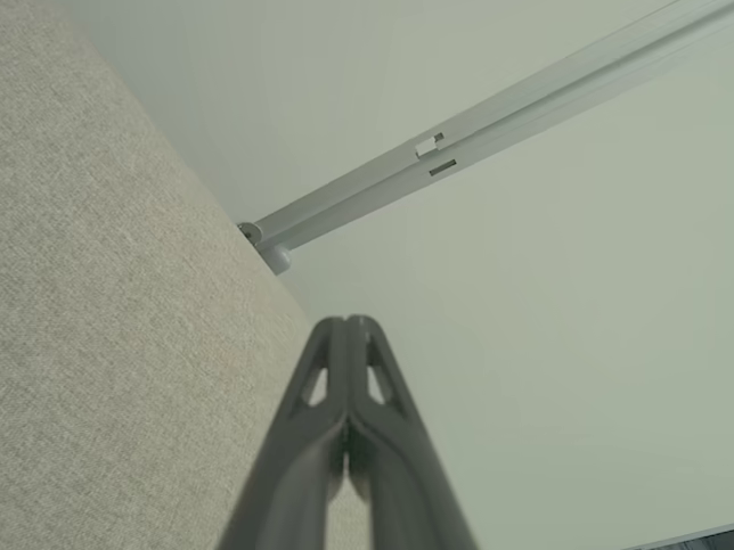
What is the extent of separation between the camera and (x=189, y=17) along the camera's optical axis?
59.5 centimetres

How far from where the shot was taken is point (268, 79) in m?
0.630

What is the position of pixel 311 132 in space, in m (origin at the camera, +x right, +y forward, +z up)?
(-0.065, 0.664, 0.167)

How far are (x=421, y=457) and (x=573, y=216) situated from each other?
708mm

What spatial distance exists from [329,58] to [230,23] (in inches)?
4.38

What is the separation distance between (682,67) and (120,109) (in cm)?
58.4

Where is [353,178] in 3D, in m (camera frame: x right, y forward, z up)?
(-0.016, 0.686, 0.117)

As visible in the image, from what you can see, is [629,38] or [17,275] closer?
[17,275]

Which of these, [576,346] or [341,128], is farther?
[576,346]

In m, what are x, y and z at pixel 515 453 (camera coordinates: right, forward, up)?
(0.259, 0.973, -0.312)

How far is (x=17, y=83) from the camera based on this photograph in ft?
0.810

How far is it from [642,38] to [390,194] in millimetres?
303

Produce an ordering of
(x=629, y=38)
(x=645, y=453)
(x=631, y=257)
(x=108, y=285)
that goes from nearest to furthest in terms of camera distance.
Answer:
(x=108, y=285), (x=629, y=38), (x=631, y=257), (x=645, y=453)

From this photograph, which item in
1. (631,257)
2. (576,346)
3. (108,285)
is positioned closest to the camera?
(108,285)

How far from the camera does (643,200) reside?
713mm

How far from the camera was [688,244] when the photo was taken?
74.2 cm

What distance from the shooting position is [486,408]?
91.3 cm

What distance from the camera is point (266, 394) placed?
32.6 centimetres

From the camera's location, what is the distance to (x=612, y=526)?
1.072m

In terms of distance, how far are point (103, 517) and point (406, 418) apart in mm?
163

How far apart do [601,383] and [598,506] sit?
0.318m

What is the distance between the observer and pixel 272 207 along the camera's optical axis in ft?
2.353

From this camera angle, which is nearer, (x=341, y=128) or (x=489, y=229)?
(x=341, y=128)
